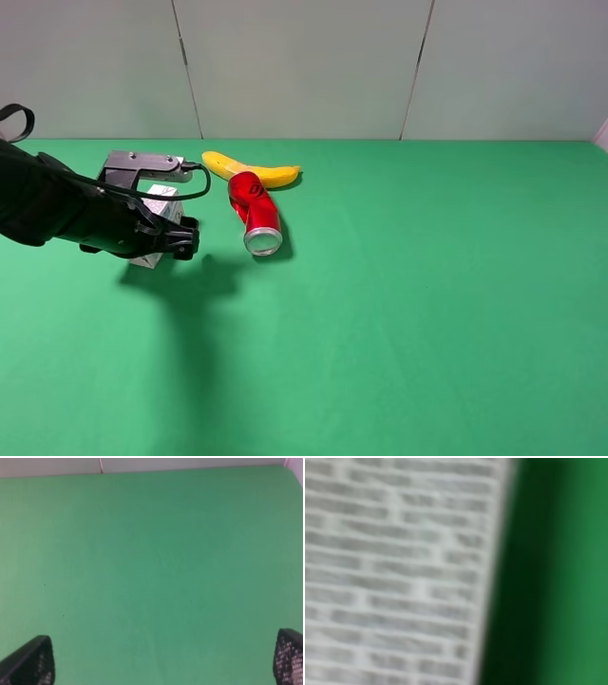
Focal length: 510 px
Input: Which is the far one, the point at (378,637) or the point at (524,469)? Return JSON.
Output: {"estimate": "point at (524,469)"}
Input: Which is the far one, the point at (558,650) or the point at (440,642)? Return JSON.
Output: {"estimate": "point at (558,650)"}
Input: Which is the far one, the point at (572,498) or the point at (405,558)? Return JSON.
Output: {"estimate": "point at (572,498)"}
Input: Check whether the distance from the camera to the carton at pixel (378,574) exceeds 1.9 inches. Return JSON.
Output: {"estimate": true}
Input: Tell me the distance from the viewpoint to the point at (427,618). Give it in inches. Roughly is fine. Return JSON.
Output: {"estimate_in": 3}
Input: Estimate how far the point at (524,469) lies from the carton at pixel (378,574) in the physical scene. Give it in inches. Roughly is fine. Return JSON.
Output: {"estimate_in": 3}
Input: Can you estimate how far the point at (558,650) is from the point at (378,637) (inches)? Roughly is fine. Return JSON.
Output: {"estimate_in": 3}
